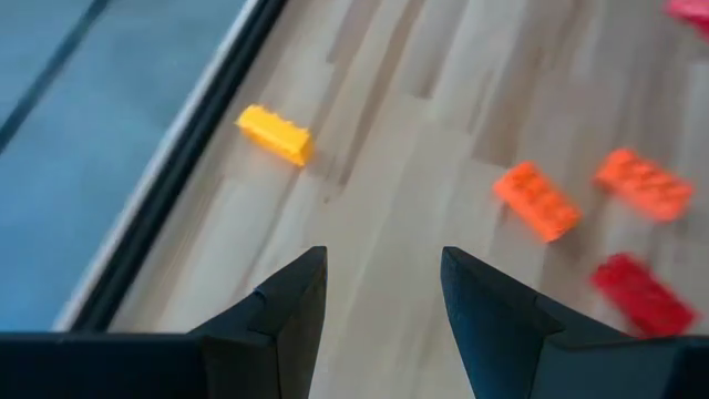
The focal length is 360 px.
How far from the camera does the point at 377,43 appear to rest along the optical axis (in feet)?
1.210

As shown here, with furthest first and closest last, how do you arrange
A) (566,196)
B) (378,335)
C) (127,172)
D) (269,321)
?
(127,172) > (566,196) > (378,335) > (269,321)

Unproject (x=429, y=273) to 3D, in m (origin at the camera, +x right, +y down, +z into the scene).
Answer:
(0.060, 0.059, 0.301)

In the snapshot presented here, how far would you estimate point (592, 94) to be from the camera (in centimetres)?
34.0

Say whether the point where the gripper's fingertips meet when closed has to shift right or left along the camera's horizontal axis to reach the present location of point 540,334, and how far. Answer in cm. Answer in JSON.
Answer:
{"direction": "right", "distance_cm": 2.1}

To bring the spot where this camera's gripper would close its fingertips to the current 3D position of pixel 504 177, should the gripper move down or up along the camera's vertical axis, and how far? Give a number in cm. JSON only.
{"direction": "up", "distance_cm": 4.0}

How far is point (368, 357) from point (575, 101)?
30.2 centimetres

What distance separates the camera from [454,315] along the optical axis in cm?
9.6

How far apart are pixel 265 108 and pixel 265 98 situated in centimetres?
1.1

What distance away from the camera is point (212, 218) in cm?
32.4

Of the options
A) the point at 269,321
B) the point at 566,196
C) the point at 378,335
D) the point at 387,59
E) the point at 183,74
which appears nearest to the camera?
the point at 269,321

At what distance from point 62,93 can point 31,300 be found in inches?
31.84

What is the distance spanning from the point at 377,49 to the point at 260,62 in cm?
12.1

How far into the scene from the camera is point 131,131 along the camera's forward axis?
53.30 inches

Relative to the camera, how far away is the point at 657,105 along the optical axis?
334 millimetres

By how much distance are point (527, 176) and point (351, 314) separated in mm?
185

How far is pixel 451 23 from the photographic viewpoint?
372 millimetres

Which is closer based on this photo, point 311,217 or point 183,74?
point 311,217

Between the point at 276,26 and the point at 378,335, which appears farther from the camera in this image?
the point at 276,26

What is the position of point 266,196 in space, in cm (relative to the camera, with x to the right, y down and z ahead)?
(-8.3, -0.6, 32.7)

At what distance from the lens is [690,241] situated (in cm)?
29.7

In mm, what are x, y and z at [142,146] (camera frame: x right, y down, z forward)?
(-801, -209, 1328)

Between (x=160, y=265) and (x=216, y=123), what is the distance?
5.57 inches

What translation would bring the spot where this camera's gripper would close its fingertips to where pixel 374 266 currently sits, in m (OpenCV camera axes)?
(0.005, 0.035, 0.195)

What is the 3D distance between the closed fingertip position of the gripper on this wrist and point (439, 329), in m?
0.205

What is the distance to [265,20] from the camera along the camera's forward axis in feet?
1.219

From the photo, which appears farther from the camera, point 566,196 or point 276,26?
point 276,26
